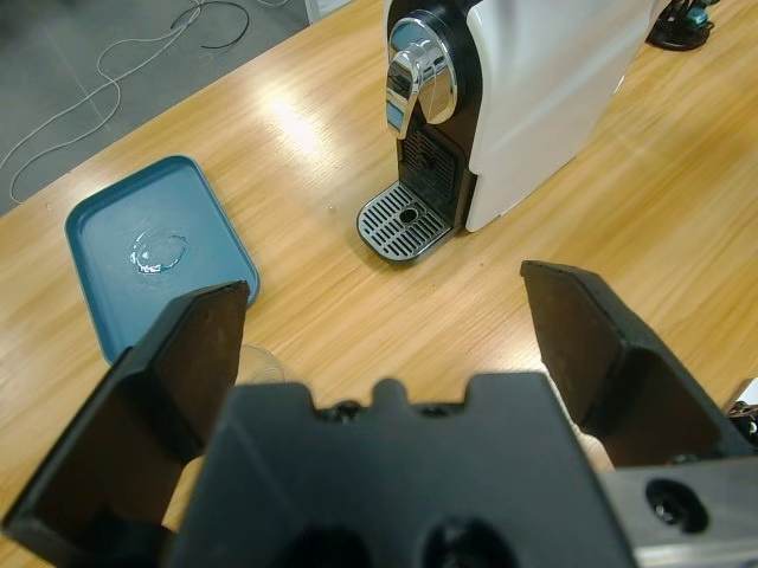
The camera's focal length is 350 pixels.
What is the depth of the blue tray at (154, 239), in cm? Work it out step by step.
Real span ≈ 17.4 cm
Edge pixels: (81, 284), (229, 221)
Apparent span = √((229 − 81)² + (284 − 221)²) = 161 px
Distance from the camera = focal length × real span ÷ apparent span = 350 × 17.4 ÷ 161 = 37.8 cm
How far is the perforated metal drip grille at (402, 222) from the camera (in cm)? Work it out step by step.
Real span ≈ 7.1 cm
Edge pixels: (375, 249), (422, 203)
Apparent span = √((422 − 375)² + (249 − 203)²) = 66 px
Distance from the camera = focal length × real span ÷ apparent span = 350 × 7.1 ÷ 66 = 37.7 cm
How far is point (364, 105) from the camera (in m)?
0.457
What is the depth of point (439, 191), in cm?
33.2
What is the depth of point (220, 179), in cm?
43.0
